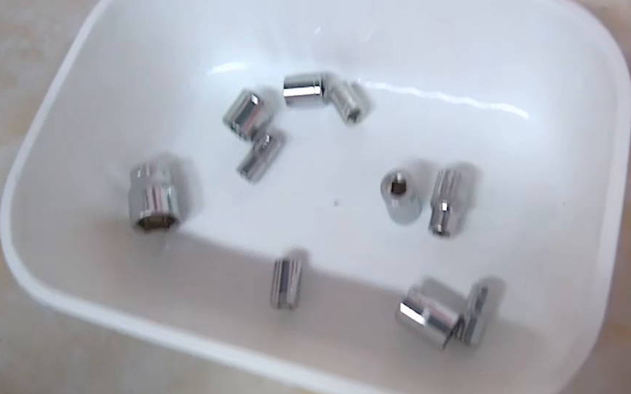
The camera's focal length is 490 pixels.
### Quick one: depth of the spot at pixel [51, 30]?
37.2cm

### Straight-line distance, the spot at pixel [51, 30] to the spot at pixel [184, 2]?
14.2cm

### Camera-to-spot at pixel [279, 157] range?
28.0cm

